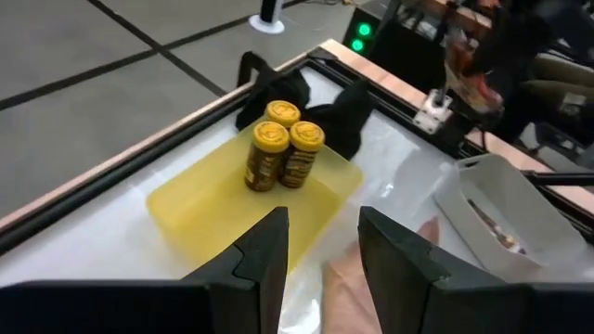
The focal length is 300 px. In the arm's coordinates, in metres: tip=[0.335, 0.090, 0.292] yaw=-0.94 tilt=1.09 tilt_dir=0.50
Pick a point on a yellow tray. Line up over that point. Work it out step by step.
Yellow tray: pixel (205, 208)
Where the gripper would land: below the image
Error right in the image ≈ -0.081 m
Error up in the image ≈ 0.188 m
Image right, in the arm's axes = (cos(yaw), sin(yaw)) = (cos(-0.94), sin(-0.94)) = (0.590, -0.808)
Image up, in the arm's axes = (-sin(yaw), cos(yaw)) = (0.808, 0.590)
Move = error right × image right + error up × image up = -0.081 × (0.590, -0.808) + 0.188 × (0.808, 0.590) = (0.104, 0.176) m
Target = tip + move = (0.335, 0.090) + (0.104, 0.176) = (0.439, 0.266) m
Length of the move = √(0.104² + 0.176²) = 0.204 m
Lined up before the move (within 0.02 m)? 0.204 ≥ 0.02, so no
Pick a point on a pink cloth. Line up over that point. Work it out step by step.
Pink cloth: pixel (349, 316)
Where the gripper would land: below the image
Error right in the image ≈ 0.116 m
Error up in the image ≈ 0.048 m
Image right, in the arm's axes = (cos(yaw), sin(yaw)) = (cos(-0.94), sin(-0.94)) = (0.590, -0.808)
Image up, in the arm's axes = (-sin(yaw), cos(yaw)) = (0.808, 0.590)
Move = error right × image right + error up × image up = 0.116 × (0.590, -0.808) + 0.048 × (0.808, 0.590) = (0.107, -0.065) m
Target = tip + move = (0.335, 0.090) + (0.107, -0.065) = (0.442, 0.025) m
Length of the move = √(0.107² + (-0.065)²) = 0.125 m
Lined up before the move (within 0.02 m)? 0.125 ≥ 0.02, so no
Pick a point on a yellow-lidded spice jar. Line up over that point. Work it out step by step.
Yellow-lidded spice jar: pixel (271, 134)
Where the gripper would land: below the image
Error right in the image ≈ -0.006 m
Error up in the image ≈ 0.243 m
Image right, in the arm's axes = (cos(yaw), sin(yaw)) = (cos(-0.94), sin(-0.94)) = (0.590, -0.808)
Image up, in the arm's axes = (-sin(yaw), cos(yaw)) = (0.808, 0.590)
Move = error right × image right + error up × image up = -0.006 × (0.590, -0.808) + 0.243 × (0.808, 0.590) = (0.193, 0.148) m
Target = tip + move = (0.335, 0.090) + (0.193, 0.148) = (0.528, 0.238) m
Length of the move = √(0.193² + 0.148²) = 0.243 m
Lined up before the move (within 0.02 m)? 0.243 ≥ 0.02, so no
